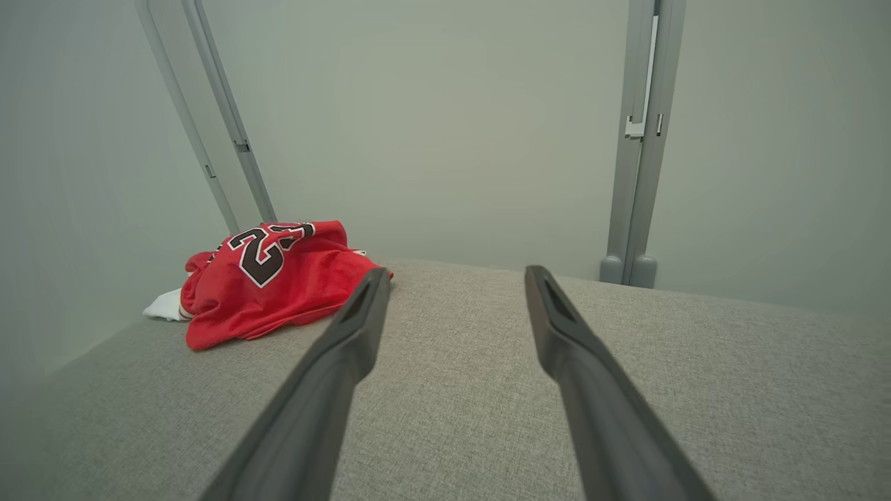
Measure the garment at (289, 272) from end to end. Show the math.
Real size ≈ 20.4 cm
Endpoints: (180, 302), (360, 253)
Size in the image = √((360 − 180)² + (302 − 253)²) = 187 px
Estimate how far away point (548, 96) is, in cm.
53.1
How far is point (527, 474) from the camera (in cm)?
19.2
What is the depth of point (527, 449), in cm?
20.5
